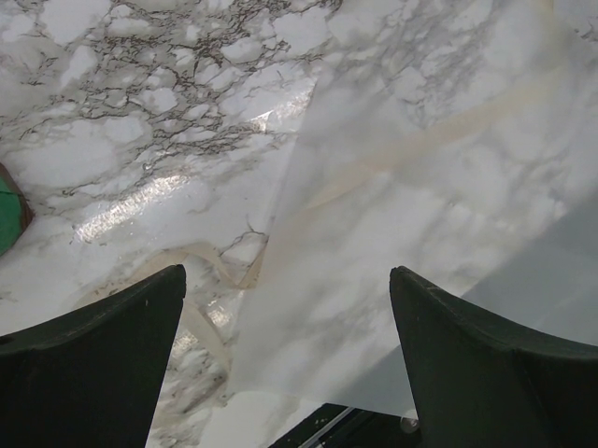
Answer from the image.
Point column 356, row 153 and point column 521, row 86: which is further from the camera?
=> Point column 521, row 86
please estimate depth for point column 167, row 428
=> 36.0 centimeters
Guess how far point column 362, row 371 is from the lens.
=> 42.0 centimeters
I want to know how far point column 14, row 86 is from the camera.
=> 30.3 centimeters
What's the depth of point column 25, row 300 in this frame?
=> 31.6 centimeters
